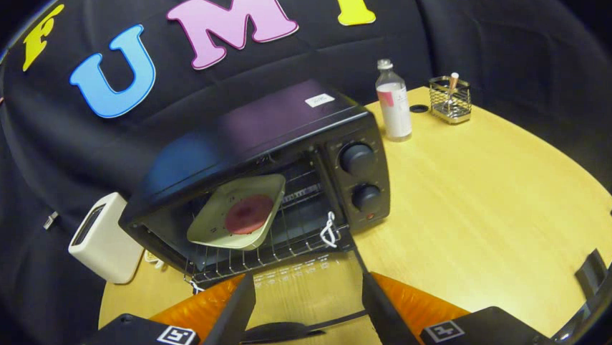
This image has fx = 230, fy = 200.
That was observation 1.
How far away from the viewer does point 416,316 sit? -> 7.9 cm.
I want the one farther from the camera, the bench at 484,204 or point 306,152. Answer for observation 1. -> The bench at 484,204.
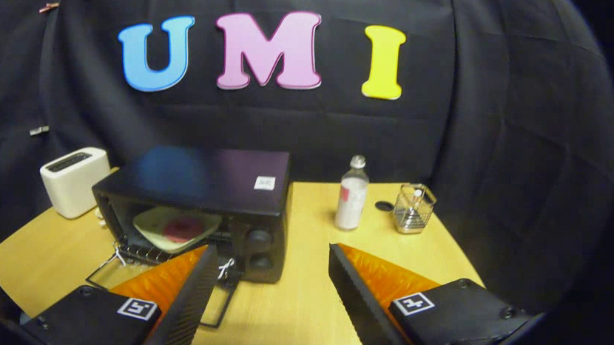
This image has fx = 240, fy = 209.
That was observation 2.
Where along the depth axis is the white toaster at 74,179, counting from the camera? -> 40.4 cm.
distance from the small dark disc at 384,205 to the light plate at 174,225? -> 54.5 cm.
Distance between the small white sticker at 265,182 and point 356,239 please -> 28.8 cm.
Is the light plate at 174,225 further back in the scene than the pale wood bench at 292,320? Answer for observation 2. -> Yep.
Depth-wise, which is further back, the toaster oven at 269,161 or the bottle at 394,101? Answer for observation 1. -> The bottle.
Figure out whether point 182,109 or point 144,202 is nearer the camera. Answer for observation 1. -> Point 144,202.
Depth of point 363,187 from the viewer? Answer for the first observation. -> 26.8 cm.
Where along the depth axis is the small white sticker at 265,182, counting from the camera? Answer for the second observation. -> 37.3 cm.
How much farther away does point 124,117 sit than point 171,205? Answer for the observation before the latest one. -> 38.3 cm.
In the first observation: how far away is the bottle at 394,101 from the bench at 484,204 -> 28.1 cm.
